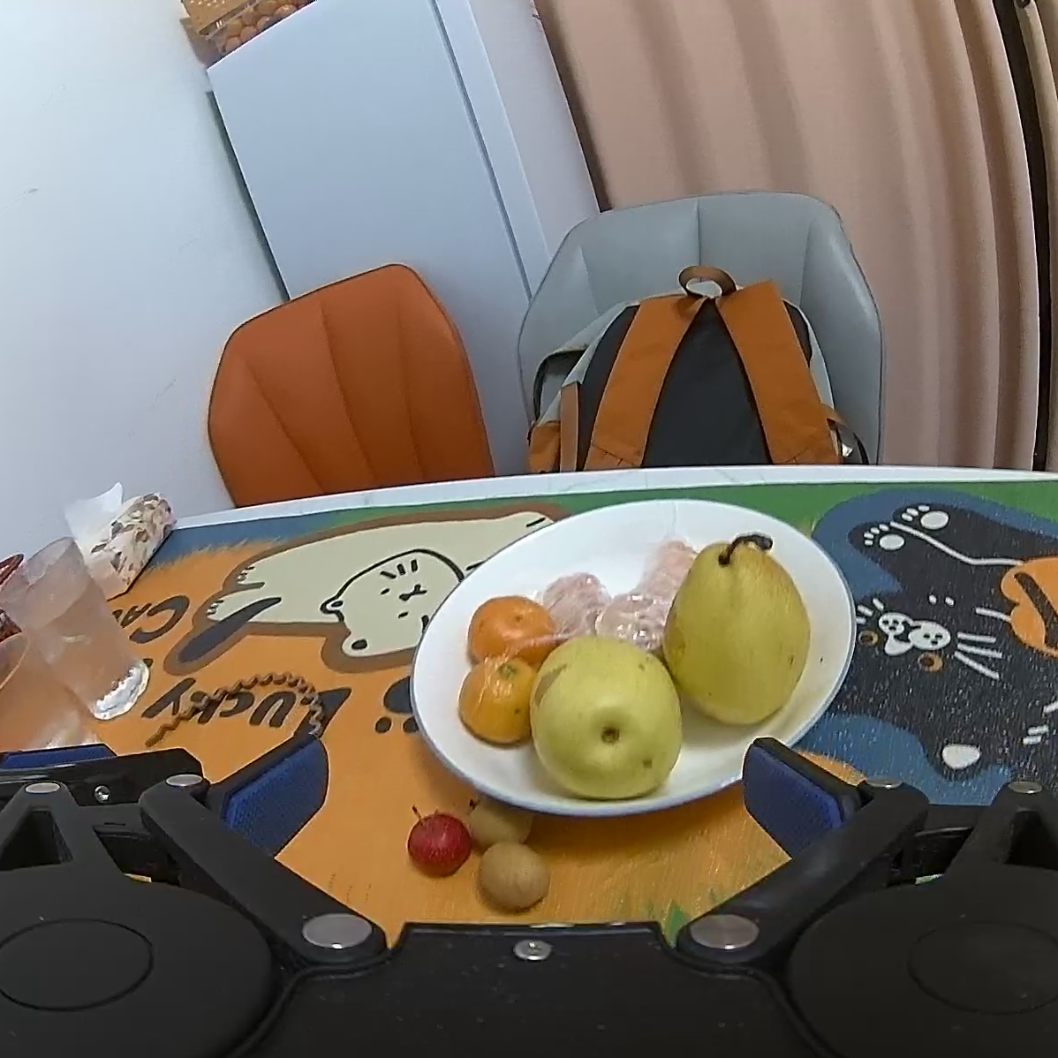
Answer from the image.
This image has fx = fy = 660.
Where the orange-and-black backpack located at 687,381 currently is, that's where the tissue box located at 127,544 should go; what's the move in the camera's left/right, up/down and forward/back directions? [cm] 60.2cm right; 17.7cm up; 6.6cm forward
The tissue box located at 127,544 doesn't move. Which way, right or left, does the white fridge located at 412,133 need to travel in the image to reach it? Left
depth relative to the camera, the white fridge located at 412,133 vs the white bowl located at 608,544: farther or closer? Farther
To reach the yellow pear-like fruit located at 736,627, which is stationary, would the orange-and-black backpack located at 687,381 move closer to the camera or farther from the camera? Closer
